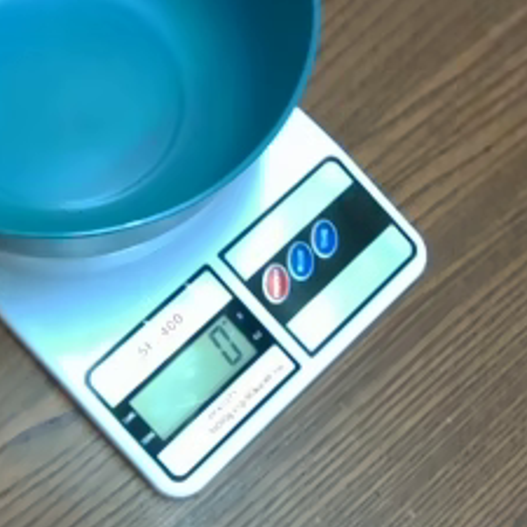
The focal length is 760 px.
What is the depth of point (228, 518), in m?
0.301
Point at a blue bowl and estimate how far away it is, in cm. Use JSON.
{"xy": [50, 64], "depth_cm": 29.7}
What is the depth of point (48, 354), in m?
0.290
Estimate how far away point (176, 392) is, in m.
0.293
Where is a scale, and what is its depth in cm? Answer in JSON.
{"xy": [186, 329], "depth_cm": 29.7}
